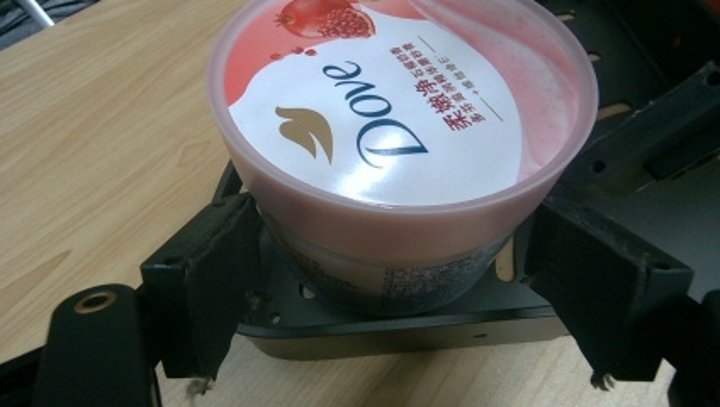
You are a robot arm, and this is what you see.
[request] Find the distance between the surface at [292, 370] and the camera.
[reply] about 13.9 centimeters
[request] Which is nearer to us in this shot, the surface at [659, 270] or the surface at [211, 68]?
[reply] the surface at [659, 270]
[request] What's the front-to-back distance from the surface at [629, 290] to the surface at [649, 94], relative to the camera?
[reply] about 13.0 centimeters
[request] Depth reading at the surface at [192, 151]?
[reply] about 20.0 centimeters
[request] Is it more than 10 centimeters from the camera to the surface at [337, 150]?
[reply] no
